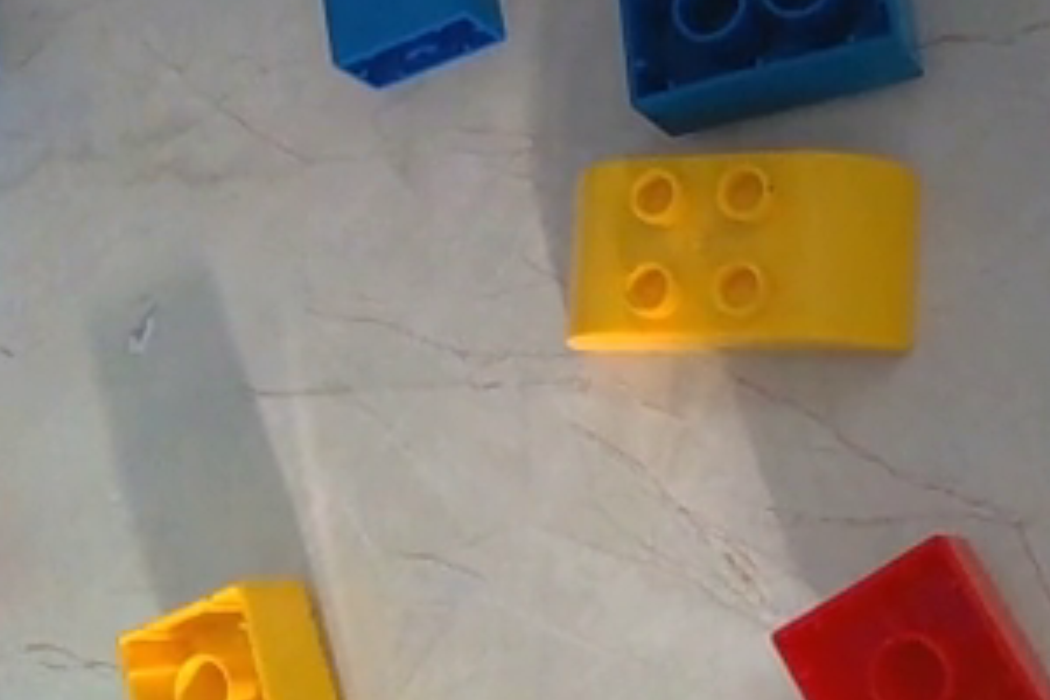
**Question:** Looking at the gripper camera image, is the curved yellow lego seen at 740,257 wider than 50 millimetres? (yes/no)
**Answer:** No.

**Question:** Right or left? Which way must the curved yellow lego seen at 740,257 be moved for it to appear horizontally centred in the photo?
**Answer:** left

